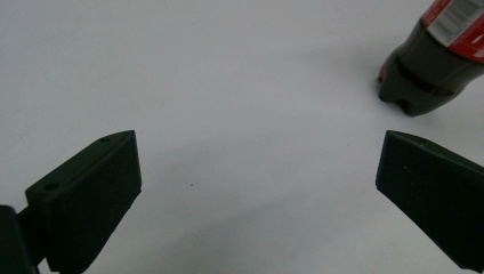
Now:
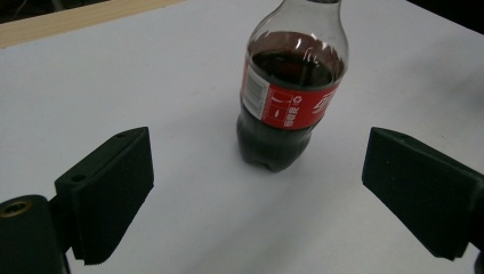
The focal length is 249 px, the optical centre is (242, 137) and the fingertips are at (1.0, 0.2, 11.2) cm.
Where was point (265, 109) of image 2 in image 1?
[465, 33]
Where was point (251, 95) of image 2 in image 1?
[452, 17]
